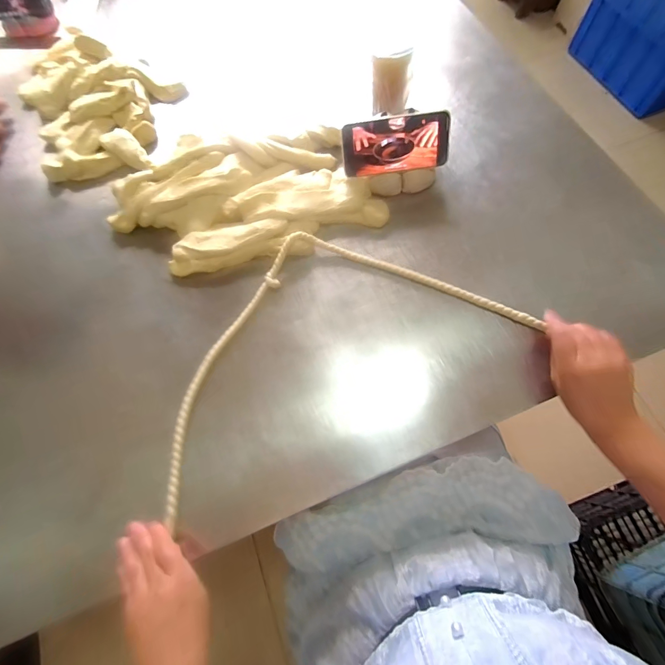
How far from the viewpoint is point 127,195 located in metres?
0.519

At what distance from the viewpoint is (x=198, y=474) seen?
41.1cm

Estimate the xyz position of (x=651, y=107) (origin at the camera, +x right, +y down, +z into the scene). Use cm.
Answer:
(141.4, -99.5, 152.7)

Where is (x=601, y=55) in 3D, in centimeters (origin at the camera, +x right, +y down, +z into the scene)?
(121.3, -124.9, 155.6)

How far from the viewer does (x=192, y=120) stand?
0.655m

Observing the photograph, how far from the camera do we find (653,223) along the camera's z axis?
502mm

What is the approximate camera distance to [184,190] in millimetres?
512

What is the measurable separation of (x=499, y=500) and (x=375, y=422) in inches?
10.24

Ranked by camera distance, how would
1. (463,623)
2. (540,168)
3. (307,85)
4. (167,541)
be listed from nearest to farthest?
(463,623) < (167,541) < (540,168) < (307,85)

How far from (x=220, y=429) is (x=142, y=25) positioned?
90.5 centimetres

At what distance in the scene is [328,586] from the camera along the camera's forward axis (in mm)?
453

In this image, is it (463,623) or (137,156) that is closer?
(463,623)

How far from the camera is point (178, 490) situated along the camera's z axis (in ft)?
1.323

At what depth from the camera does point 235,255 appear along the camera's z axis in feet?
1.649

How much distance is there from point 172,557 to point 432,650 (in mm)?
255

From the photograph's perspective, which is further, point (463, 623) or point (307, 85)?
point (307, 85)

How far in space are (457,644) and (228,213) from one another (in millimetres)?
558

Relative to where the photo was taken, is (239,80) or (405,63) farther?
(239,80)

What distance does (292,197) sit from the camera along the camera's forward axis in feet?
1.705

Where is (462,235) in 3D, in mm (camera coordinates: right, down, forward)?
(195, -146, 517)

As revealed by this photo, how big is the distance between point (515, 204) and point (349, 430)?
43.9 centimetres

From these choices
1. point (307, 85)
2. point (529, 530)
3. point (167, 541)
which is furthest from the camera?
point (307, 85)

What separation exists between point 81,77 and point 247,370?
65.2cm
